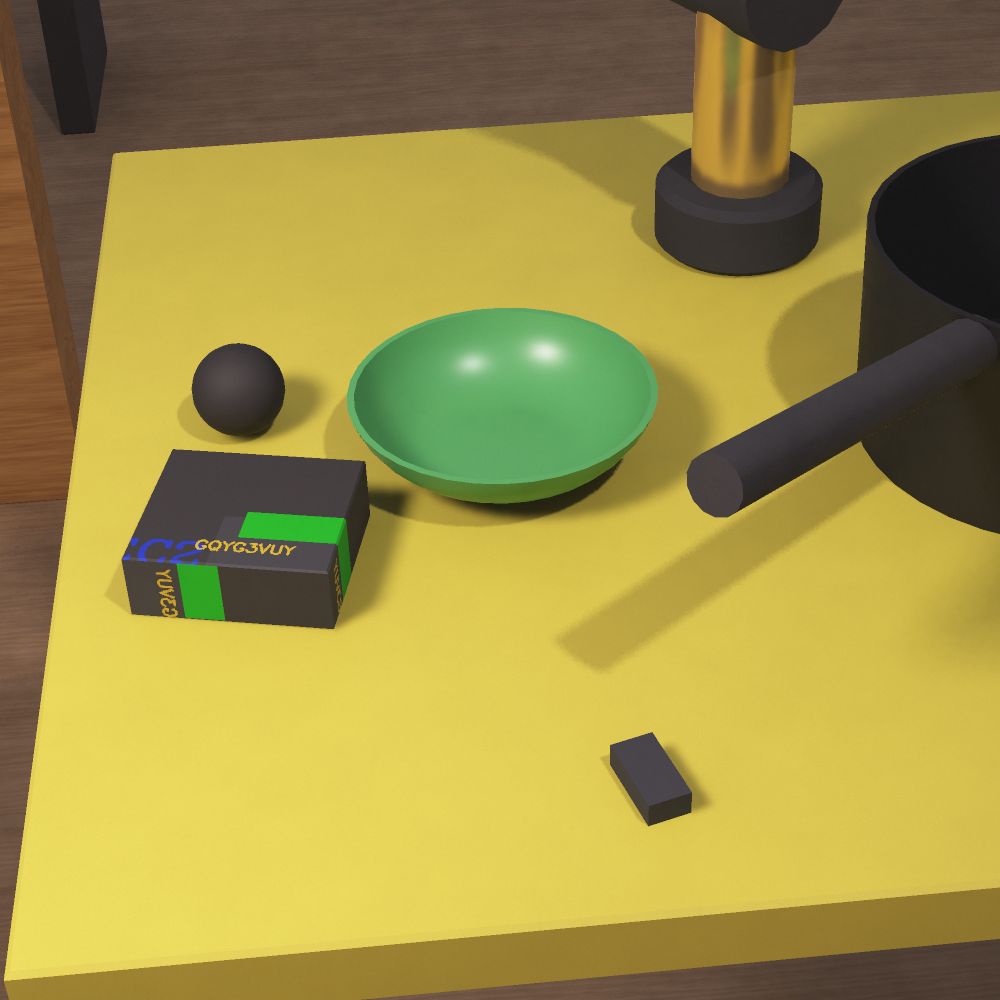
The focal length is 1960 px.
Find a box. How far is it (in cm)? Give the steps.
Position in the image: (248, 539)
Edges: (135, 529), (360, 545)
Size in pixels = √((360 - 135)² + (545 - 529)²) = 226 px
Physical size ≈ 8.7 cm
Depth = focal length · physical size / size in pixels = 1960 · 8.7 / 226 = 75.5 cm
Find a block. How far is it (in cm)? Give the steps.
Position in the image: (650, 779)
Edges: (627, 740), (675, 817)
Size in pixels = √((675 - 627)² + (817 - 740)²) = 91 px
Physical size ≈ 3.3 cm
Depth = focal length · physical size / size in pixels = 1960 · 3.3 / 91 = 71.1 cm
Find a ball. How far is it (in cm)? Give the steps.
Position in the image: (238, 389)
Edges: (206, 357), (270, 421)
Size in pixels = √((270 - 206)² + (421 - 357)²) = 91 px
Physical size ≈ 3.8 cm
Depth = focal length · physical size / size in pixels = 1960 · 3.8 / 91 = 81.8 cm
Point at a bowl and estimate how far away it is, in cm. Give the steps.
Position in the image: (502, 403)
Edges: (347, 406), (655, 406)
Size in pixels = 655 - 347 = 308 px
Physical size ≈ 12.7 cm
Depth = focal length · physical size / size in pixels = 1960 · 12.7 / 308 = 80.8 cm
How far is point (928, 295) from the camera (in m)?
0.746
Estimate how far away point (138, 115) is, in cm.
317.1
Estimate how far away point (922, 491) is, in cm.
79.5
